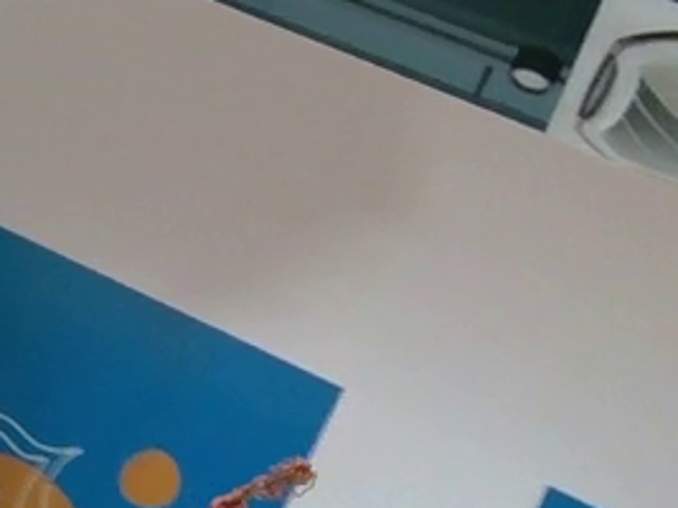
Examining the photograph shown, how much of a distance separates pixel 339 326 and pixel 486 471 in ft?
0.38

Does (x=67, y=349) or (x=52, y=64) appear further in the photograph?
(x=52, y=64)

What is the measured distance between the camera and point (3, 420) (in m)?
0.57

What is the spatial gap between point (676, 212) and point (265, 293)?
0.772 ft

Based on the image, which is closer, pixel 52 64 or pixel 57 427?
pixel 57 427

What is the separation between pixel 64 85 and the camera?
626 mm

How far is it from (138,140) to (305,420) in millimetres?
200

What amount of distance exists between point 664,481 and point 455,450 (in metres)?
0.11

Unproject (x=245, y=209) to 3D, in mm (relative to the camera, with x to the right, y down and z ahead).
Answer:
(-57, -26, 603)

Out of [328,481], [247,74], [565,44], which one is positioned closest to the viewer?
[328,481]

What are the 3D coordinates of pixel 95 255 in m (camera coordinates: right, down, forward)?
(-0.148, 0.000, 0.596)

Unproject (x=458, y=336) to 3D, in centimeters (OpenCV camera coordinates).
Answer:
(6.6, 4.8, 58.1)

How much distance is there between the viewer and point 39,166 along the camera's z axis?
612mm

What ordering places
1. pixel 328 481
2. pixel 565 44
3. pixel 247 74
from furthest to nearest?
pixel 565 44 > pixel 247 74 > pixel 328 481

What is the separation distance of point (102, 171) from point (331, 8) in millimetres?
2690

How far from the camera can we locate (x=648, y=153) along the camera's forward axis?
3.11m

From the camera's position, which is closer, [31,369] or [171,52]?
[31,369]

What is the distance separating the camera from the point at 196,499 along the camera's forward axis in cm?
55.6

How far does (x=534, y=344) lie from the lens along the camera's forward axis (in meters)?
0.58

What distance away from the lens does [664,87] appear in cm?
279.5

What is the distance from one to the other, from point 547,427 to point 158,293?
9.24 inches

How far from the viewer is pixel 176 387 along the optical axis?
57.4cm

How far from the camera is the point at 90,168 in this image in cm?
61.1
